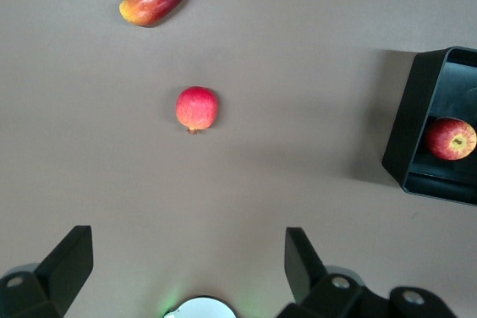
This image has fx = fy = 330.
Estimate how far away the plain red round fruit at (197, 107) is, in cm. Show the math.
Actual size ≈ 7.8 cm
Opposite edges: (178, 120), (215, 96)
Size in pixels = √((215 − 178)² + (120 − 96)²) = 44 px
Depth = focal length × actual size / size in pixels = 330 × 7.8 / 44 = 58.5 cm
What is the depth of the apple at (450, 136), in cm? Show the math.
Actual size ≈ 7.3 cm
Opposite edges: (450, 117), (450, 160)
Size in pixels = 160 − 117 = 43 px
Depth = focal length × actual size / size in pixels = 330 × 7.3 / 43 = 56.0 cm
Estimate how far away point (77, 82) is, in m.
0.649
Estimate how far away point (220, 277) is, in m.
0.716
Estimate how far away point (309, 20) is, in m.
0.588
